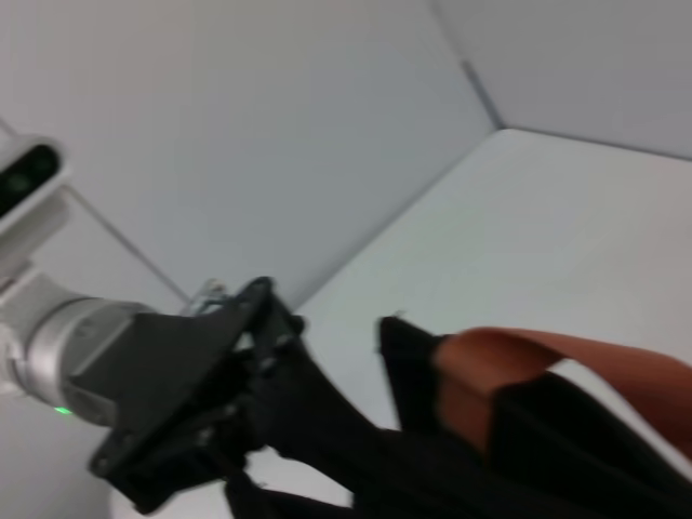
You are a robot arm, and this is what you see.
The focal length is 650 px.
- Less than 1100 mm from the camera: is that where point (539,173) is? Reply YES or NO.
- YES
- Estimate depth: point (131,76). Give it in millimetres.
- I'd say 636 mm.
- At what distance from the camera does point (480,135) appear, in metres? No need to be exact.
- I'd say 0.84 m.
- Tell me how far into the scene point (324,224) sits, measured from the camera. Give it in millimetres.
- 786 mm.
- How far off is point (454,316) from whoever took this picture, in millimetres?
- 621 mm from the camera.
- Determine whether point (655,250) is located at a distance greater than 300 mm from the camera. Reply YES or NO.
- YES
